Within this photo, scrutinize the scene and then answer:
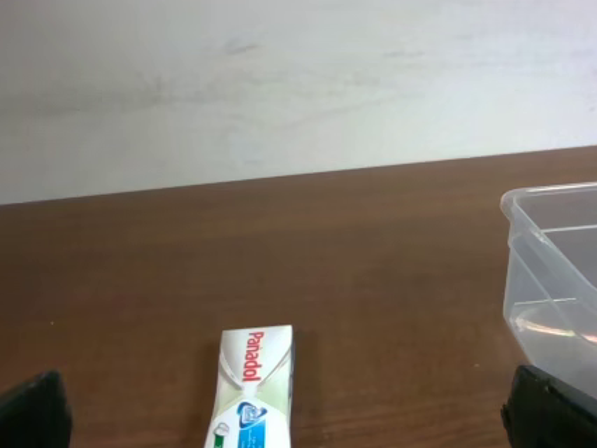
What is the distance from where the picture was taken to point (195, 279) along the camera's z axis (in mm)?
433

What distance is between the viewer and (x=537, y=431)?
0.084 m

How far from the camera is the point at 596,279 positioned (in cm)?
35.3

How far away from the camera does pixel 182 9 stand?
0.525 metres

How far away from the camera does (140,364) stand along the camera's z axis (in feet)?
1.115

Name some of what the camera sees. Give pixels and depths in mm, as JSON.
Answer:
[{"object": "box", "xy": [250, 408], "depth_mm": 257}]

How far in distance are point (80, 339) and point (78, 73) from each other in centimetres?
34.6

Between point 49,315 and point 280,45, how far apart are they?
38.8 cm

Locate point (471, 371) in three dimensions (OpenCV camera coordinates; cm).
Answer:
(11.8, 10.1, 30.8)

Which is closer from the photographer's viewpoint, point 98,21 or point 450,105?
point 98,21

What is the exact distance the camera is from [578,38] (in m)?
0.560

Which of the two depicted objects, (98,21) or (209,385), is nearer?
(209,385)

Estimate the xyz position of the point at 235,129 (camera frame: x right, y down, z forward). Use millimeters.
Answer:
(-82, -123, 595)

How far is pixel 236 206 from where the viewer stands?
55.9cm

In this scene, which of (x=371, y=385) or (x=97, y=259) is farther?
(x=97, y=259)

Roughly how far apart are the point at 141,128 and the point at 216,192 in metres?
0.126

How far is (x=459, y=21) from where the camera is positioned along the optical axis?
1.789 ft

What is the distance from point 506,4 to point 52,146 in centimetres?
59.4
